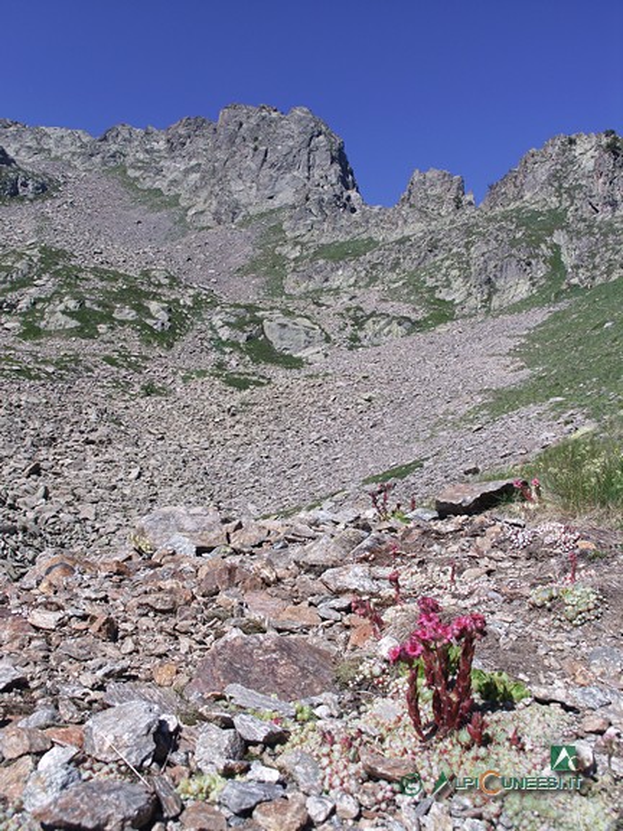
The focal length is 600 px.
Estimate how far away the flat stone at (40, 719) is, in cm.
517.4
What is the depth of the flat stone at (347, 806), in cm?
437.1
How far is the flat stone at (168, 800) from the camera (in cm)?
433.6
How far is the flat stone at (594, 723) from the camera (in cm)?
498.8
